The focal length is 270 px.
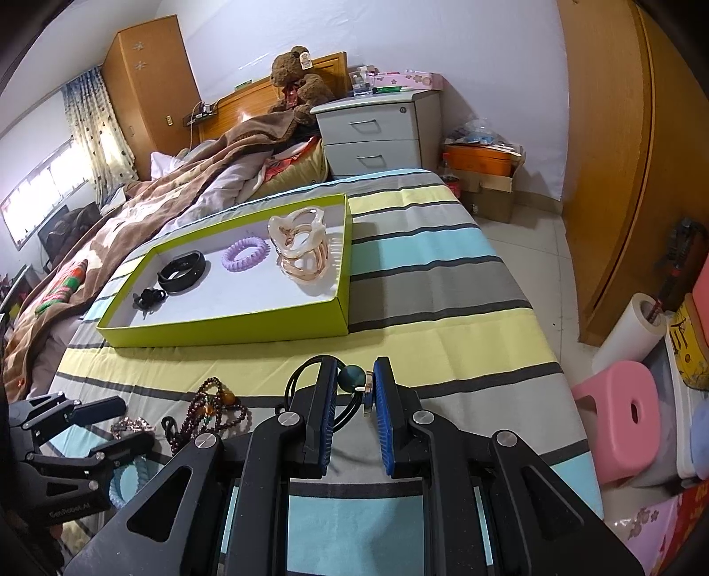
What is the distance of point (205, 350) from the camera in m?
0.190

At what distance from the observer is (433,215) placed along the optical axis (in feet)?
0.851

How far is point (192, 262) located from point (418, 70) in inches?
51.37

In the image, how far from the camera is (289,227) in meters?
0.230

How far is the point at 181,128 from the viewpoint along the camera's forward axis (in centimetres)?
155.9

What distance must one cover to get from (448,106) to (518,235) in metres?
0.677

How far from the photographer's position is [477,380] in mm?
135

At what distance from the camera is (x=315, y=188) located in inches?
14.56

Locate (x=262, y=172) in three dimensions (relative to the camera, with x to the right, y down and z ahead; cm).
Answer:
(-32.1, -45.0, 86.9)

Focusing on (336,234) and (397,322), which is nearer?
(397,322)

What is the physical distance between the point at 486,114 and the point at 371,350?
1.300 m

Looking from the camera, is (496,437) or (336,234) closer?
(496,437)

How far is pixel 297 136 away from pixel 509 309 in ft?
3.774

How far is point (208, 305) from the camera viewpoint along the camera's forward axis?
226mm

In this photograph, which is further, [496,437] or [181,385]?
[181,385]

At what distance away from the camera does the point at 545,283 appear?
77.9cm

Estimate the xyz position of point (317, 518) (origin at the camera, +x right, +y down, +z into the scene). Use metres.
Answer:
(-0.017, 0.107, 0.099)
